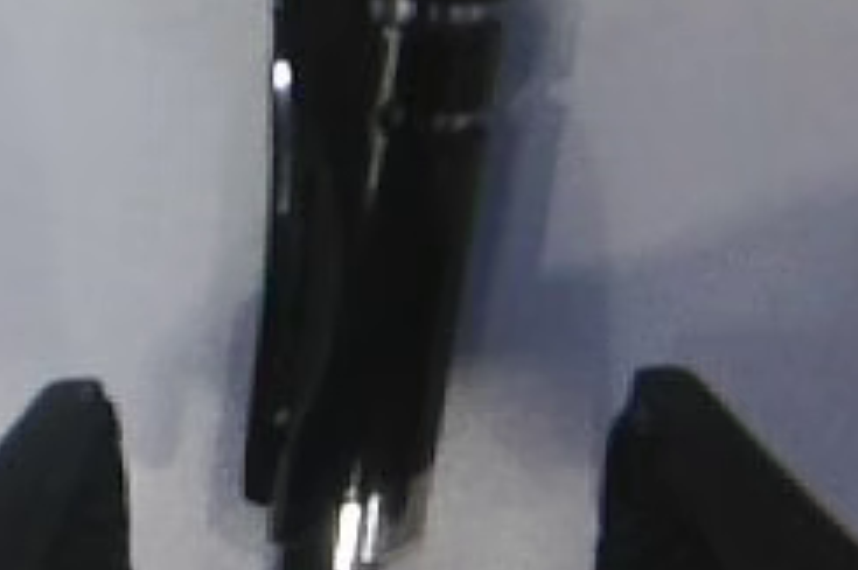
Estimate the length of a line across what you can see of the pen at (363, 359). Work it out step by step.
Real size ≈ 1.4 cm
Edges: (257, 346), (445, 369)
Apparent size = √((445 - 257)² + (369 - 346)²) = 189 px
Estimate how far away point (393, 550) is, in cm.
12.5
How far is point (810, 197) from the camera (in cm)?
12.3
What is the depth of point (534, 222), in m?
0.126
